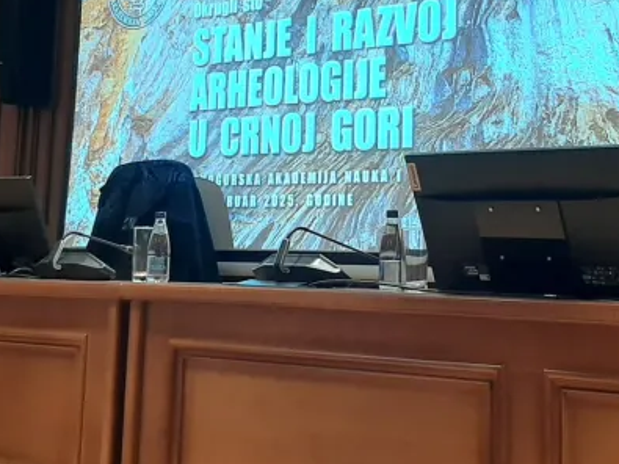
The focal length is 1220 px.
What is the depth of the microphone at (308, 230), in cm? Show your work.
Edge pixels: (275, 267), (362, 250)
Real size across the view ≈ 22.4 cm
Size in pixels = √((362 - 275)² + (267 - 250)²) = 89 px
Depth = focal length · real size / size in pixels = 1220 · 22.4 / 89 = 307.1 cm
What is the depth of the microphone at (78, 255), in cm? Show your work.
Edge pixels: (49, 254), (130, 258)
Real size across the view ≈ 21.6 cm
Size in pixels = √((130 - 49)² + (258 - 254)²) = 81 px
Depth = focal length · real size / size in pixels = 1220 · 21.6 / 81 = 325.3 cm
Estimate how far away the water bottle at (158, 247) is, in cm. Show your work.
Edge pixels: (160, 211), (157, 283)
Real size across the view ≈ 17.6 cm
Size in pixels = √((160 - 157)² + (283 - 211)²) = 72 px
Depth = focal length · real size / size in pixels = 1220 · 17.6 / 72 = 298.2 cm
